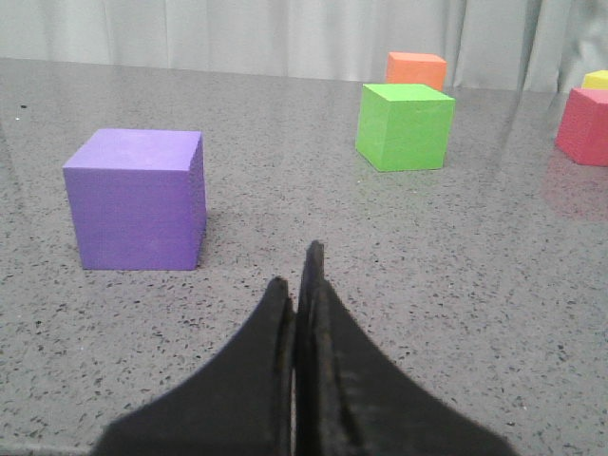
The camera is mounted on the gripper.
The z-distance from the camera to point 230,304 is 9.2 in.
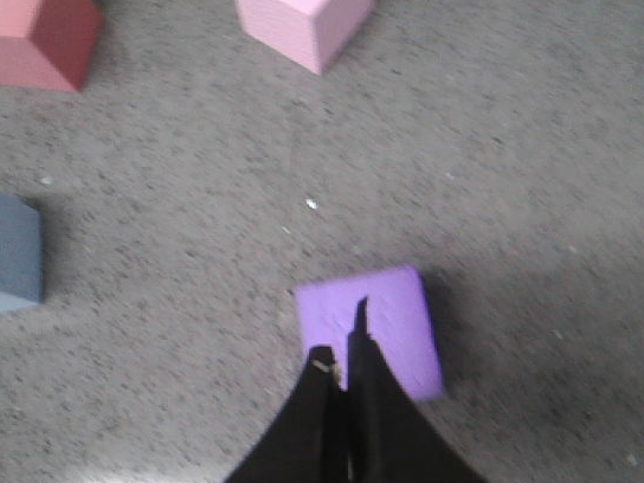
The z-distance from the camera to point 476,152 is 13.7 in.
